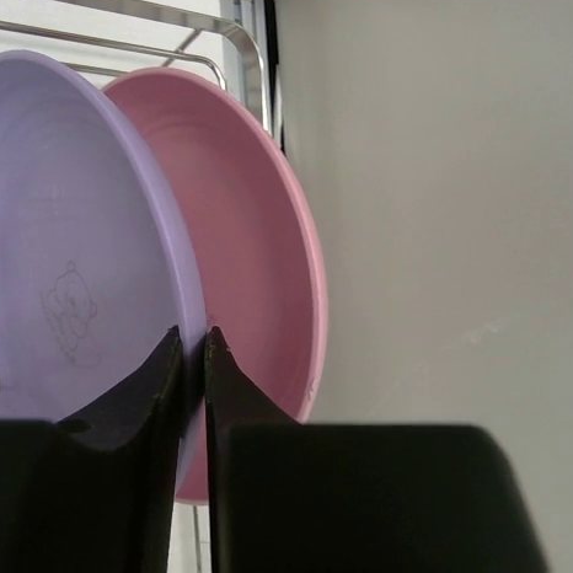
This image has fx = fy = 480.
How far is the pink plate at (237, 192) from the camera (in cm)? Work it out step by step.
Physical size ≈ 13.3 cm
Edge pixels: (171, 69), (315, 390)
Size in the image = √((315 − 171)² + (390 − 69)²) = 352 px
Distance from the camera = focal length × physical size / size in the image = 480 × 13.3 / 352 = 18.1 cm
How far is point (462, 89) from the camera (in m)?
0.322
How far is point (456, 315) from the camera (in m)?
0.345
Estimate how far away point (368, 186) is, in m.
0.394
